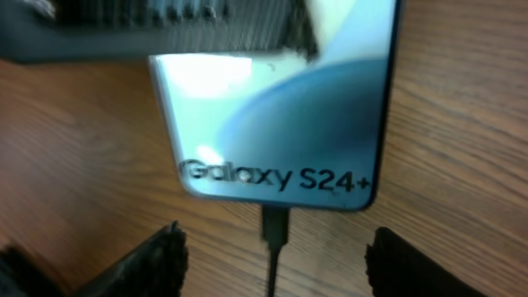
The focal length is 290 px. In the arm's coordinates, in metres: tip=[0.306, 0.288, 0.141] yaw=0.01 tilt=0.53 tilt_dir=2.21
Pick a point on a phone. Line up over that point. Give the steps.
Phone: at (276, 117)
Spot straight below the gripper: (343, 177)
Offset right in the image ≈ -0.002 m
Offset up in the image ≈ 0.041 m
Image right, in the arm's axes = (cos(yaw), sin(yaw)) = (cos(0.01), sin(0.01)) = (1.000, 0.010)
Image up, in the arm's axes = (-sin(yaw), cos(yaw)) = (-0.010, 1.000)
Move = offset right × image right + offset up × image up = -0.002 × (1.000, 0.010) + 0.041 × (-0.010, 1.000) = (-0.002, 0.041) m
New position = tip + move = (0.306, 0.288) + (-0.002, 0.041) = (0.304, 0.329) m
Length of the move = √((-0.002)² + 0.041²) = 0.041 m
Already lined up (within 0.02 m)? 0.041 ≥ 0.02, so no
